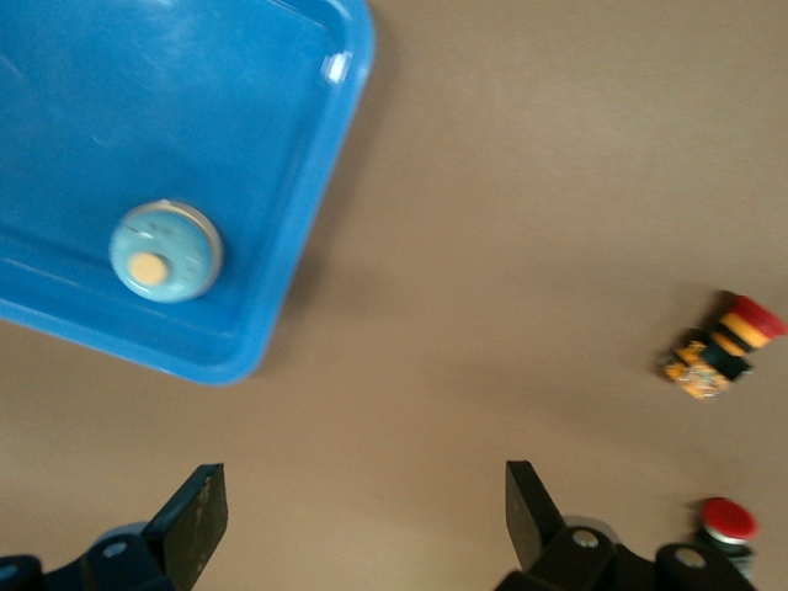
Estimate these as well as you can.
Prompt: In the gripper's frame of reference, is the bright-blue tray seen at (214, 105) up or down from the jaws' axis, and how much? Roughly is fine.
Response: You'd move 16 cm up.

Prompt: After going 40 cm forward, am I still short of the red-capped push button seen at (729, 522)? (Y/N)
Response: N

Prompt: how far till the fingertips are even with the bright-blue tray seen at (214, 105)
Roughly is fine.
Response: 14 cm ahead.

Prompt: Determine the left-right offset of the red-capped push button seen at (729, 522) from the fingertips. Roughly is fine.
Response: Probably 30 cm right.

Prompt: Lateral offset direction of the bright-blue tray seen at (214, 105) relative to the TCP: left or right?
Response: Left, that's it.

